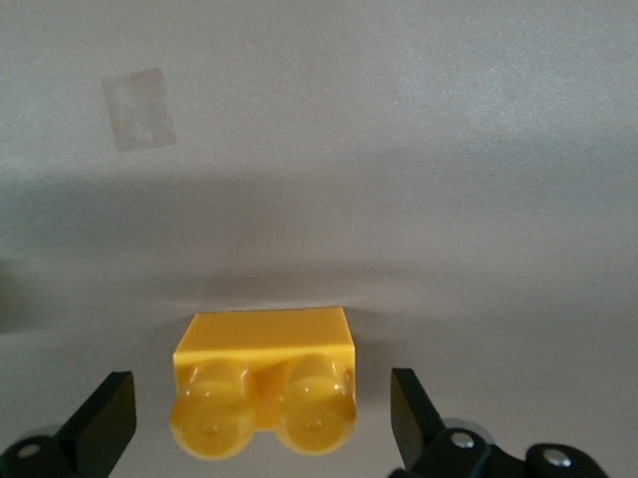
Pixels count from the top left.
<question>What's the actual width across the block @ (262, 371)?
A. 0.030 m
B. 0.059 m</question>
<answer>B. 0.059 m</answer>
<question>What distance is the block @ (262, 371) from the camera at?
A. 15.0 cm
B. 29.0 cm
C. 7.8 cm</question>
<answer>A. 15.0 cm</answer>
